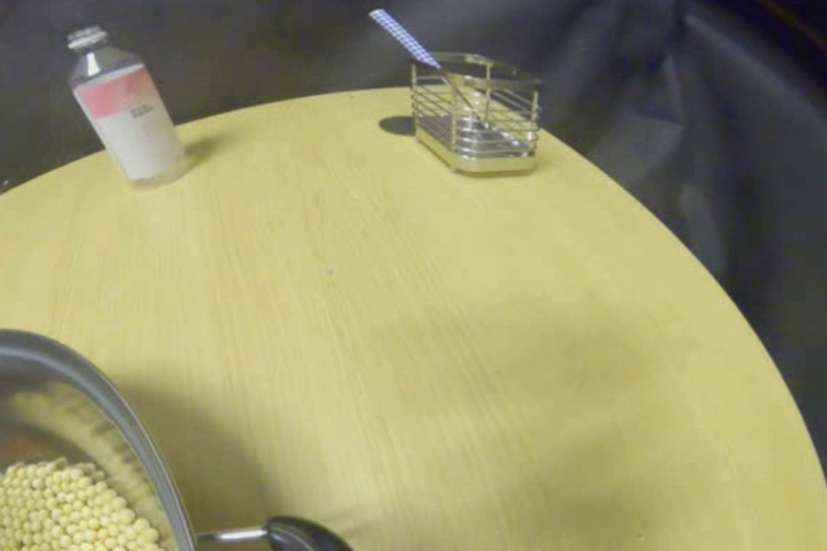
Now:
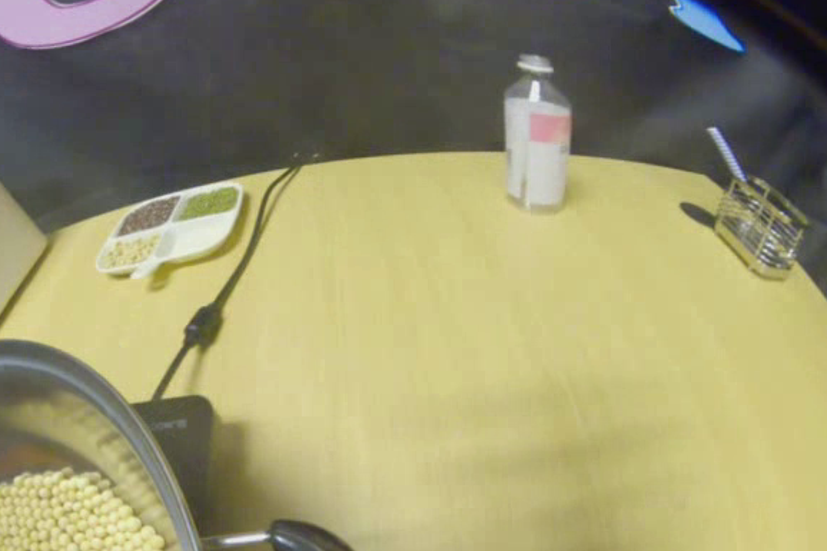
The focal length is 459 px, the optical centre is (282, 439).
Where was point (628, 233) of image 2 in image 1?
[252, 176]
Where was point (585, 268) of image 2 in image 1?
[151, 240]
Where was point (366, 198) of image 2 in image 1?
[10, 221]
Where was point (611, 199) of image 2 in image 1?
[273, 144]
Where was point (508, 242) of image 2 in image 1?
[87, 236]
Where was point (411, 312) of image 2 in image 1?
out of view
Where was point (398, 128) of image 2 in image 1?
[68, 133]
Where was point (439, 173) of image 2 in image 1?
[89, 171]
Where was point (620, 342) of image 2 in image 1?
[132, 326]
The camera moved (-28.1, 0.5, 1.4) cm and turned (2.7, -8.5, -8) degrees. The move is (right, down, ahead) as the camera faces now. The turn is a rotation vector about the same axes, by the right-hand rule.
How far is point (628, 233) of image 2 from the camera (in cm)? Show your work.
Match in image 1: (252, 176)
Lens distortion: too large to triangulate
Depth ~ 30.8 cm
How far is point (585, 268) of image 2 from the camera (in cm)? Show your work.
Match in image 1: (151, 240)
Lens distortion: too large to triangulate
Depth ~ 29.8 cm
